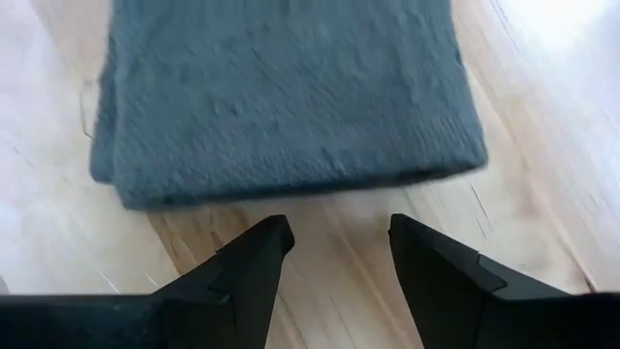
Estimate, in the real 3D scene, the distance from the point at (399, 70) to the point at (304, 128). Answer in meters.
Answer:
They're about 0.031 meters apart.
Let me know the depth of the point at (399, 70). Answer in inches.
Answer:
About 3.4 inches.
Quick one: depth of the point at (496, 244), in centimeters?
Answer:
11.1 centimeters or so.
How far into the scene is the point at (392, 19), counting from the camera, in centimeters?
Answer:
Maybe 8.8 centimeters.
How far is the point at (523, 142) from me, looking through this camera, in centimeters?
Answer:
Maybe 11.5 centimeters.
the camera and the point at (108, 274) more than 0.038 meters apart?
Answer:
yes
